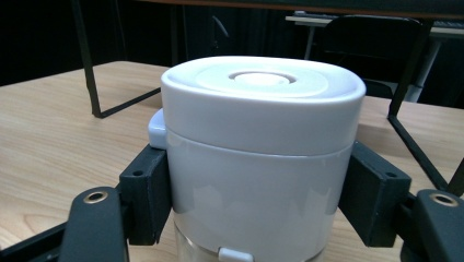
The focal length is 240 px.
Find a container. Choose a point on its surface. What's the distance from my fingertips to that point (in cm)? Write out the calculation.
Where the fingertips would meet: at (250, 144), depth ≈ 11.2 cm
Container: at (263, 158), depth ≈ 6.0 cm
Ahead = object depth - fingertip depth = 6.0 - 11.2 = -5.2 cm
Right of the fingertips ≈ -0.1 cm
Down from the fingertips ≈ 0.0 cm
Total distance = sqrt(ahead^2 + right^2 + down^2) = sqrt((-5.2)^2 + (-0.1)^2 + 0.0^2) = 5.2 cm
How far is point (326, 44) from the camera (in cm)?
105.7
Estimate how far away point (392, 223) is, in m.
0.068
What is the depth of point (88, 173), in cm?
23.7
